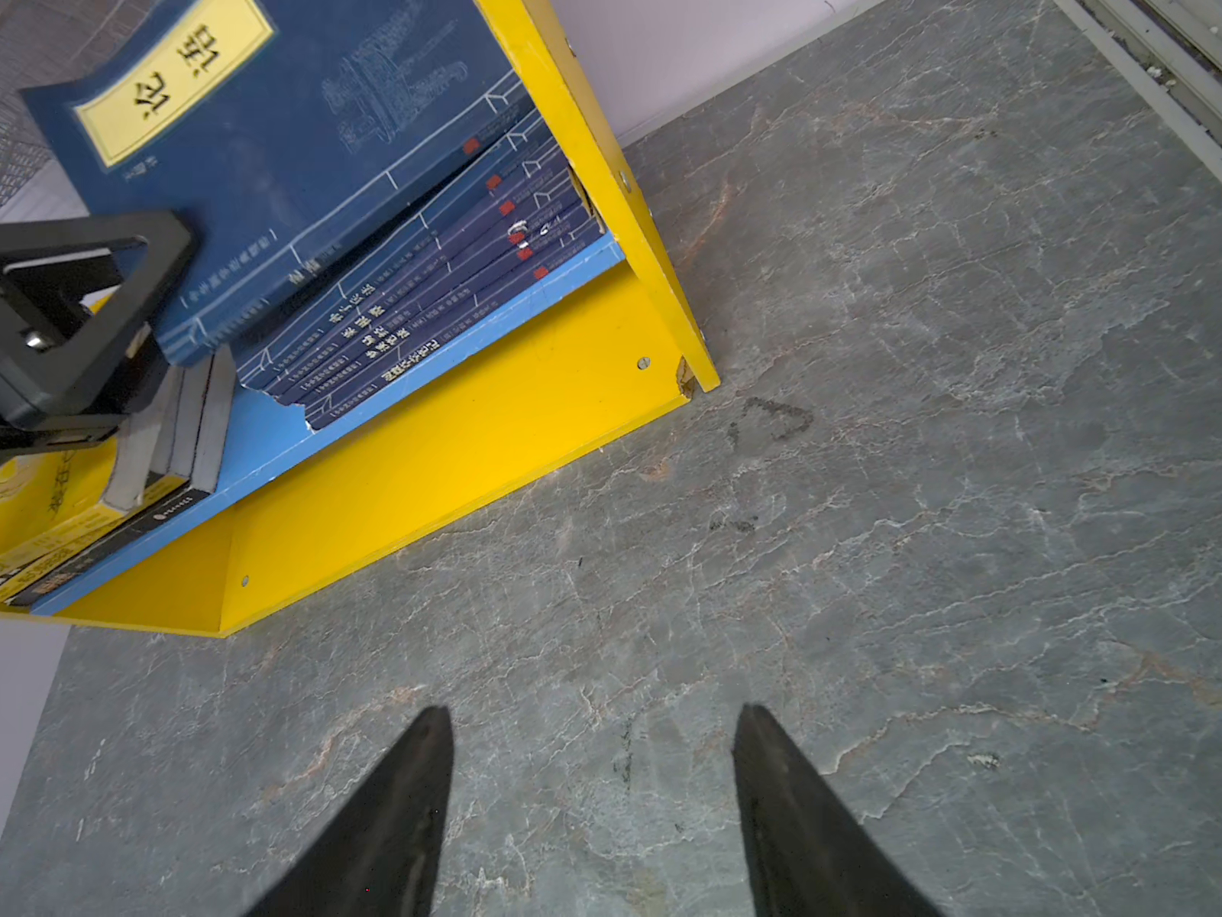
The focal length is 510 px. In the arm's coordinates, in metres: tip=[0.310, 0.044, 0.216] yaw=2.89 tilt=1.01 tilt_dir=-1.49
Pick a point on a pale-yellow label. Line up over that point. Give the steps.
Pale-yellow label: at (183, 52)
Where the gripper would land: (778, 728)
Offset right in the image ≈ -0.150 m
Offset up in the image ≈ 0.222 m
Image right, in the arm's axes = (cos(yaw), sin(yaw)) = (cos(2.89), sin(2.89)) = (-0.969, 0.249)
Image up, in the arm's axes = (-sin(yaw), cos(yaw)) = (-0.249, -0.969)
Move = offset right × image right + offset up × image up = -0.150 × (-0.969, 0.249) + 0.222 × (-0.249, -0.969) = (0.090, -0.252) m
Target = tip + move = (0.310, 0.044) + (0.090, -0.252) = (0.400, -0.208) m
Distance to move = √(0.090² + (-0.252)²) = 0.268 m
Lined up to begin with (within 0.02 m)? 0.268 ≥ 0.02, so no
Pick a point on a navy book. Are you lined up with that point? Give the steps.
Navy book: at (280, 119)
Where the gripper would land: (778, 728)
Offset right in the image ≈ -0.119 m
Offset up in the image ≈ 0.198 m
Image right, in the arm's axes = (cos(yaw), sin(yaw)) = (cos(2.89), sin(2.89)) = (-0.969, 0.249)
Image up, in the arm's axes = (-sin(yaw), cos(yaw)) = (-0.249, -0.969)
Move = offset right × image right + offset up × image up = -0.119 × (-0.969, 0.249) + 0.198 × (-0.249, -0.969) = (0.066, -0.221) m
Target = tip + move = (0.310, 0.044) + (0.066, -0.221) = (0.376, -0.177) m
Distance to move = √(0.066² + (-0.221)²) = 0.231 m
Lined up (within 0.02 m)? 0.231 ≥ 0.02, so no
